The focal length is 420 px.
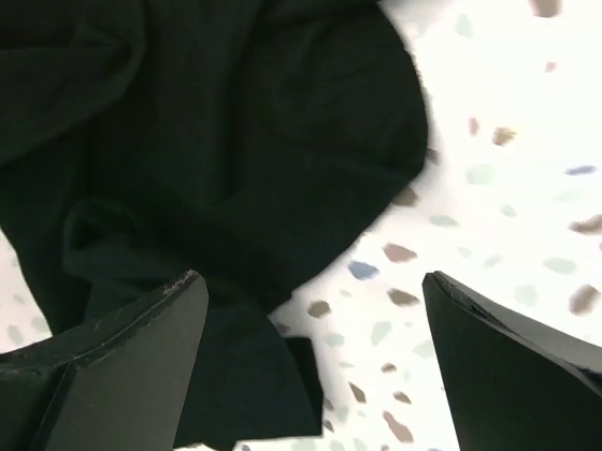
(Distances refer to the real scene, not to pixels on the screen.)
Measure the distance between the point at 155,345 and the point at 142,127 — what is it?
20.1cm

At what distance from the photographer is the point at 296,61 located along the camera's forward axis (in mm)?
246

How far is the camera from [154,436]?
106 millimetres

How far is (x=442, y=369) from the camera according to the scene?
0.431 feet

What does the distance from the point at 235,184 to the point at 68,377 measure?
0.683ft

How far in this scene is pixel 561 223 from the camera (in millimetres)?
241

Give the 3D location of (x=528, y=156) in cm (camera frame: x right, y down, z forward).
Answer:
(13.0, -4.0, 23.7)

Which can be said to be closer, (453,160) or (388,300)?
(453,160)

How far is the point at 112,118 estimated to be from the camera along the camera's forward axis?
0.275 metres

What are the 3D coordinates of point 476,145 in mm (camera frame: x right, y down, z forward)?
(102, -47, 242)

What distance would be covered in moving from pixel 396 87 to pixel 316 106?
4.7 centimetres

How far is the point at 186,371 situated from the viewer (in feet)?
0.431

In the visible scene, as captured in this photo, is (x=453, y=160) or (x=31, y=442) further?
(x=453, y=160)

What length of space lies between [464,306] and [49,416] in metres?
0.094

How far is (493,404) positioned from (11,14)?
0.340m

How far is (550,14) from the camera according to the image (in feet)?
0.714

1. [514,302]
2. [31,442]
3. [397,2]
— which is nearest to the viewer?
[31,442]

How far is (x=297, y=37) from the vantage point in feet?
0.787

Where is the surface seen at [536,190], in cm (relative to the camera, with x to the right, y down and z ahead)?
(13.8, -2.0, 24.0)

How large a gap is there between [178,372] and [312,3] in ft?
0.633

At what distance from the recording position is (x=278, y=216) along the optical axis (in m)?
0.273

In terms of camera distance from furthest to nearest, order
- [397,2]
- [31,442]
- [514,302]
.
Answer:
[514,302] → [397,2] → [31,442]

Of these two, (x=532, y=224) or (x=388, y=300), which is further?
(x=388, y=300)
